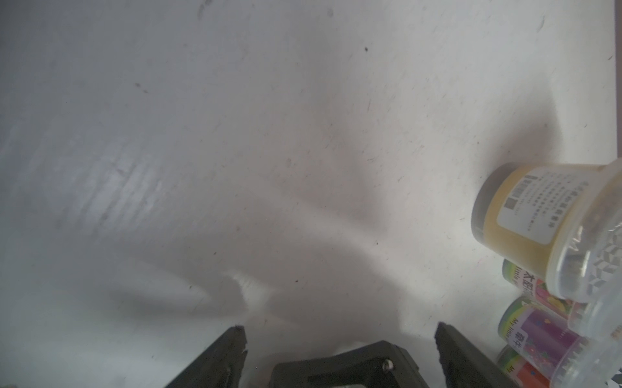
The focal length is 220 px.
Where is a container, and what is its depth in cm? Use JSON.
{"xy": [547, 216], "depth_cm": 12.2}
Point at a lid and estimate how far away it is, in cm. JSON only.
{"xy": [584, 274], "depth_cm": 11.5}
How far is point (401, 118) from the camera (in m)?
0.11
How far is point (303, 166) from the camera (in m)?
0.10
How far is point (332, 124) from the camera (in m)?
0.10
